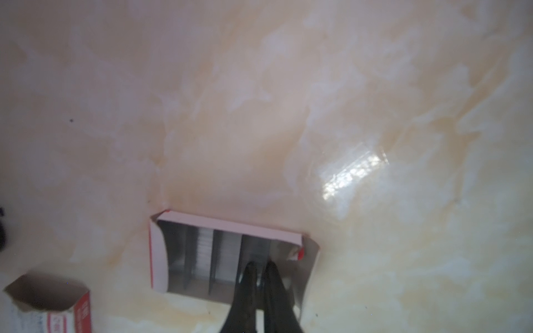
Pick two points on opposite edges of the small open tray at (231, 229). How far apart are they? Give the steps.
Real size ≈ 4.2 cm
Opposite edges: (223, 302), (237, 223)
Size in pixels = √((237 − 223)² + (302 − 223)²) = 80 px
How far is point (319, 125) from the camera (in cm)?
7.6
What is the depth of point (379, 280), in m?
0.094
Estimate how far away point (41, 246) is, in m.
0.103
